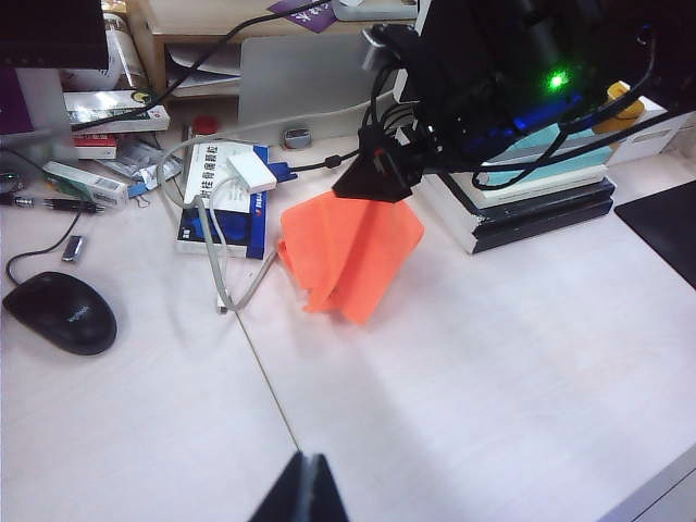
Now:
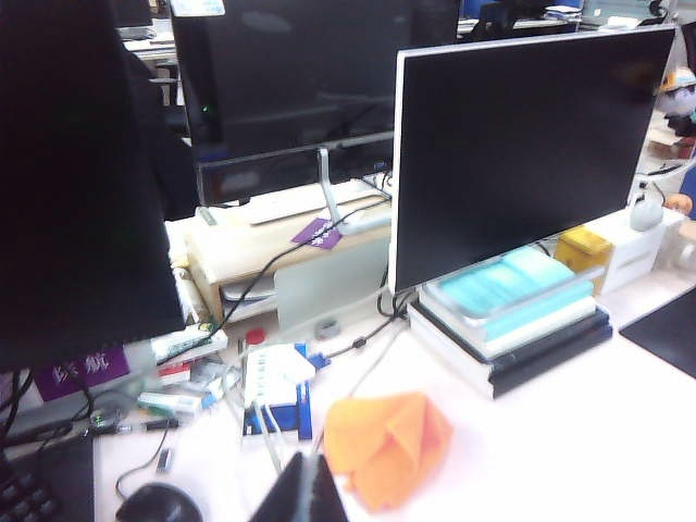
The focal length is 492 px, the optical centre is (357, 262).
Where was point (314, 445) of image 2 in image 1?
[264, 265]
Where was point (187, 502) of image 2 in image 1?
[99, 302]
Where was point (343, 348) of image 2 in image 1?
[312, 164]
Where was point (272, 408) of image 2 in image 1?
[218, 214]
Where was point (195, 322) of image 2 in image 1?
[127, 88]
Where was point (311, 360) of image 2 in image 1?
[272, 168]
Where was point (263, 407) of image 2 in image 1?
[208, 211]
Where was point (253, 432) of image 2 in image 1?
[192, 238]
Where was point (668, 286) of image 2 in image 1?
[671, 173]
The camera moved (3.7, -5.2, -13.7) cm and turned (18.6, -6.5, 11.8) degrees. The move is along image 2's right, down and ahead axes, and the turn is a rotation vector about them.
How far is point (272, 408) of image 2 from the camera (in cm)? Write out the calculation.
Match in image 1: (218, 214)
Lens distortion: small
Without the rotation = (218, 214) rotated by (-18.6, 6.5, -11.8) degrees = (283, 398)
Parallax in x = 283 - 272 = 11 px
Pixels from centre = 283 - 357 = -74 px
Depth = (focal length * move right - pixels from centre * move ahead) / parallax = (492 * 3.7 - (-74) * (-13.7)) / 11 = (1820.4 - 1013.8) / 11 = 806.6 / 11 = 73.3 cm
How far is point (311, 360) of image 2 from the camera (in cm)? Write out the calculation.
Match in image 1: (272, 168)
Lens distortion: small
Without the rotation = (272, 168) rotated by (-18.6, 6.5, -11.8) degrees = (328, 342)
Parallax in y = 342 - 360 = -18 px
Pixels from centre = 342 - 262 = 80 px
Depth = (focal length * move down - pixels from centre * move ahead) / parallax = (492 * (-5.2) - 80 * (-13.7)) / (-18) = (-2558.4 - (-1096)) / (-18) = -1462.4 / (-18) = 81.2 cm
